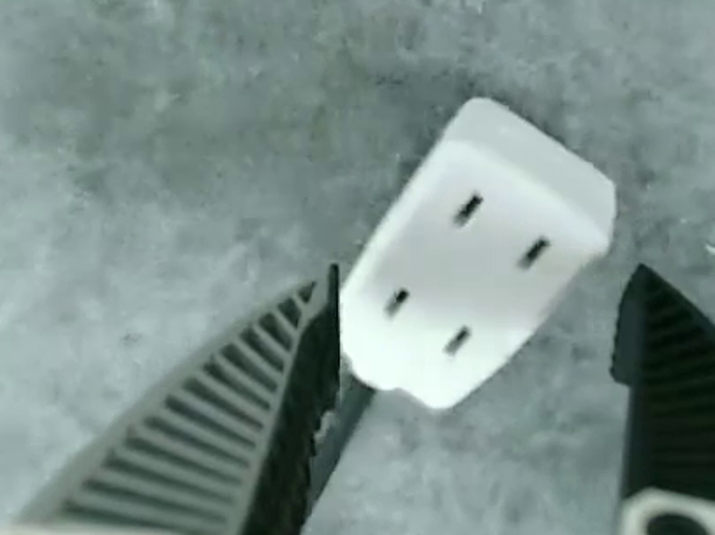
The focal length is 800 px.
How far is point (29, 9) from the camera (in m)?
0.126
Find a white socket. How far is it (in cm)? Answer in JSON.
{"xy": [478, 250], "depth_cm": 12.4}
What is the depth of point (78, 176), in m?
0.139
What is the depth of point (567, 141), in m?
0.133
